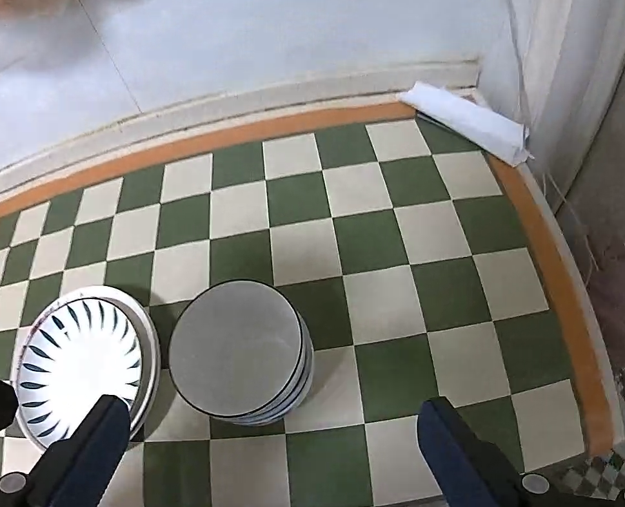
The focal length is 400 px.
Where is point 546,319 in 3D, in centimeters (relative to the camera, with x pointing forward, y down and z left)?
(38.2, 6.6, -26.2)

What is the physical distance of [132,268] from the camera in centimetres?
48.0

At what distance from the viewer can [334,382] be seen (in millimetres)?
377

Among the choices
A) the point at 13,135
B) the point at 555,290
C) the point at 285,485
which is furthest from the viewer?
the point at 13,135

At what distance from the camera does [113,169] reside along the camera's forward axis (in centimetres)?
59.2

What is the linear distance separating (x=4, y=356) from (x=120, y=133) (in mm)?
407

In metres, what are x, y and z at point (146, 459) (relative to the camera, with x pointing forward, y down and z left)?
(0.348, 0.213, 0.170)

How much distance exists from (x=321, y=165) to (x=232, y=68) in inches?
8.28

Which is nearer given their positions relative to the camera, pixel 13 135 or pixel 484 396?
pixel 484 396

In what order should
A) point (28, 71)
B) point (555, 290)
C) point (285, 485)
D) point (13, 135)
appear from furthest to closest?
point (13, 135) → point (28, 71) → point (555, 290) → point (285, 485)

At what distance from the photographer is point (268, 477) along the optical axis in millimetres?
333

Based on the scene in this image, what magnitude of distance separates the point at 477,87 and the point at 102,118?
0.640m

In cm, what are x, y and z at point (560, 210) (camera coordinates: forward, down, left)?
(56.5, -7.9, -41.1)

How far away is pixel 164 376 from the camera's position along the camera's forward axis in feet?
1.298

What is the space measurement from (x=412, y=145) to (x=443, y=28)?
0.689 ft

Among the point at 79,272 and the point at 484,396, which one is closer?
the point at 484,396

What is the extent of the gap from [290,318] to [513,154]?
38.9 cm

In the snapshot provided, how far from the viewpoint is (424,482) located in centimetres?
31.4

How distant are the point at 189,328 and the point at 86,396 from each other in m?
0.185

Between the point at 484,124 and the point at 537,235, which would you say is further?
the point at 484,124

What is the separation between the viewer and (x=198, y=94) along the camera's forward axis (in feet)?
1.903

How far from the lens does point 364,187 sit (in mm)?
503

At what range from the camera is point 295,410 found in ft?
1.203
